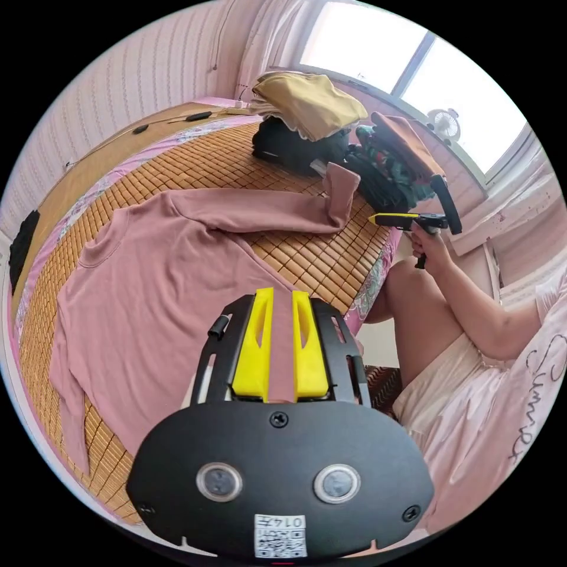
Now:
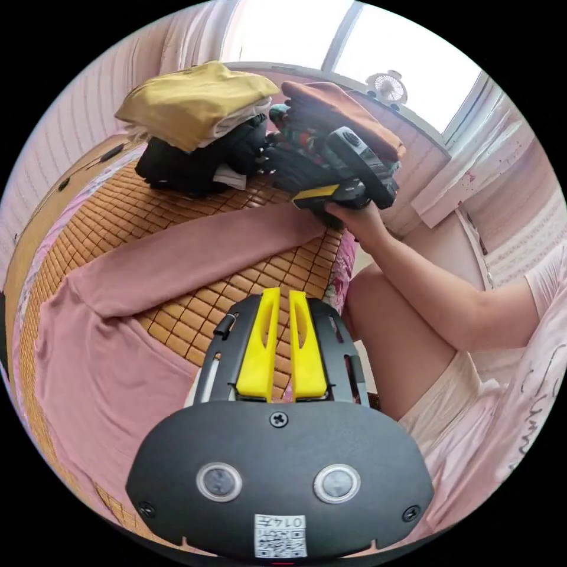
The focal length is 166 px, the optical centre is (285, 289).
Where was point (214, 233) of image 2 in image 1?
[309, 201]
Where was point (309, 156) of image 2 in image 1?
[379, 169]
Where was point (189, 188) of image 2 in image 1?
[289, 165]
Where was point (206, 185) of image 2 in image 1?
[303, 167]
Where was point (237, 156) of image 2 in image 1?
[331, 154]
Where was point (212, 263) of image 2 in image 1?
[309, 219]
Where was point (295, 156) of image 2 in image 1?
[369, 166]
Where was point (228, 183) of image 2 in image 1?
[318, 171]
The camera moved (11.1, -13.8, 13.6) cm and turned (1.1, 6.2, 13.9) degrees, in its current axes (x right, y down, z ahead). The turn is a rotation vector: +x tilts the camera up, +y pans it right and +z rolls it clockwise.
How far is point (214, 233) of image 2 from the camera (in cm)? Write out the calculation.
Match in image 1: (309, 201)
Lens distortion: too large to triangulate
Depth ~ 32.3 cm
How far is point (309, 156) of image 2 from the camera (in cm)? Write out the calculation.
Match in image 1: (379, 169)
Lens distortion: too large to triangulate
Depth ~ 32.8 cm
